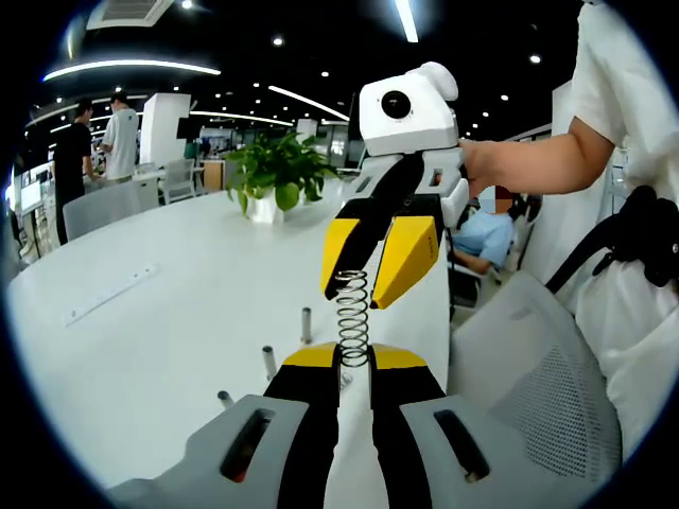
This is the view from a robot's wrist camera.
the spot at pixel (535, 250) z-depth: 84 in
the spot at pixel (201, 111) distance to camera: 158 in
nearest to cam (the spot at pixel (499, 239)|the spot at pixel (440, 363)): The spot at pixel (440, 363)
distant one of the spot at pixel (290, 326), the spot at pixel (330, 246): The spot at pixel (290, 326)
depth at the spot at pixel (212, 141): 186 in
